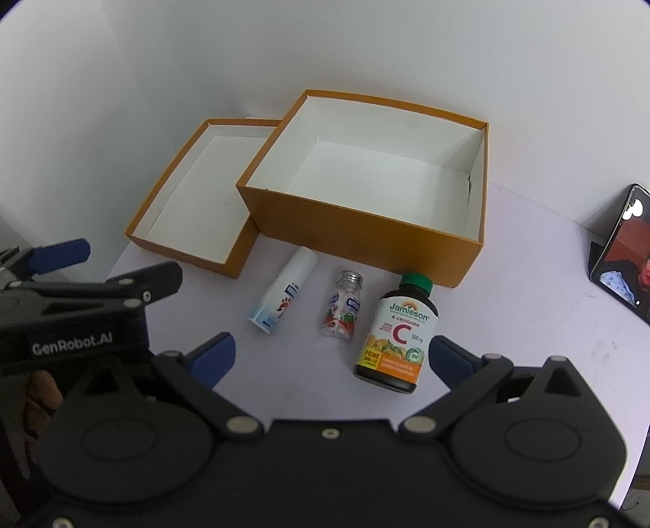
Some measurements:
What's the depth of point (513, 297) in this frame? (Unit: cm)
36.6 centimeters
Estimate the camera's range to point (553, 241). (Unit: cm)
39.6 centimeters
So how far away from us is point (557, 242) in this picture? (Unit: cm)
39.5 centimeters
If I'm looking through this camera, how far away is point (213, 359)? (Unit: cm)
10.0 centimeters
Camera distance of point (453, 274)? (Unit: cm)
34.9 centimeters
